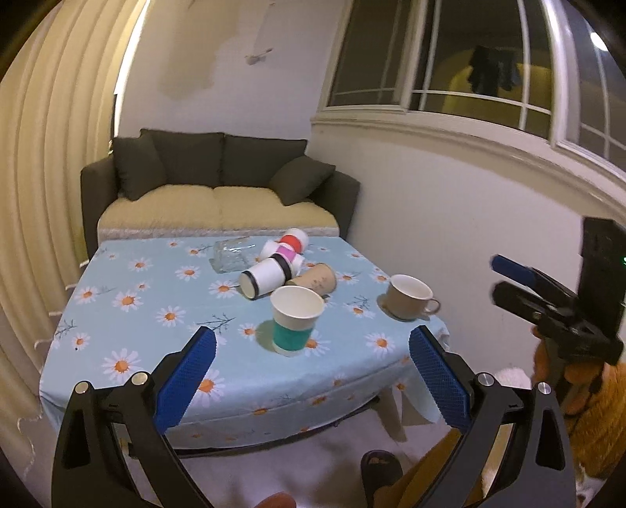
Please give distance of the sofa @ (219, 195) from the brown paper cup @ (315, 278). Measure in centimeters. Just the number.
93.5
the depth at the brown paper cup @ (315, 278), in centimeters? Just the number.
47.7
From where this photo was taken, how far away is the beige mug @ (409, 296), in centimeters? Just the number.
46.0
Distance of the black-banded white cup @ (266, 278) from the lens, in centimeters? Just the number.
45.5
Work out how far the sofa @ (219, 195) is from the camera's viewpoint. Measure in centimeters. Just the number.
117.0
